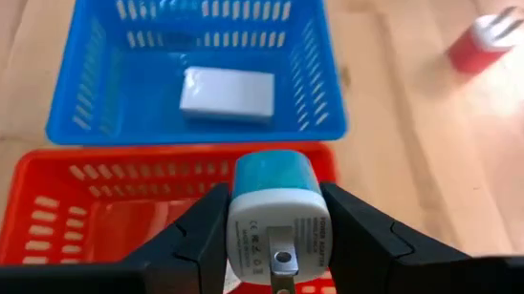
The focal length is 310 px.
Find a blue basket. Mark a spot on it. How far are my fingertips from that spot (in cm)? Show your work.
Where the fingertips would meet: pixel (280, 198), depth ≈ 10.9 cm
Blue basket: pixel (98, 63), depth ≈ 19.7 cm
Forward = object depth - fingertip depth = 19.7 - 10.9 = 8.8 cm
Right of the fingertips ≈ -10.7 cm
Down from the fingertips ≈ -7.1 cm
Distance = √(forward² + right² + down²) = √(8.8² + (-10.7)² + (-7.1)²) = 15.6 cm
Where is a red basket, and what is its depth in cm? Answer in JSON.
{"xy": [59, 197], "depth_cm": 16.4}
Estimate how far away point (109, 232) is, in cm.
18.8
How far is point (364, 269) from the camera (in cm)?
7.0
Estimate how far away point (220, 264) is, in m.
0.084
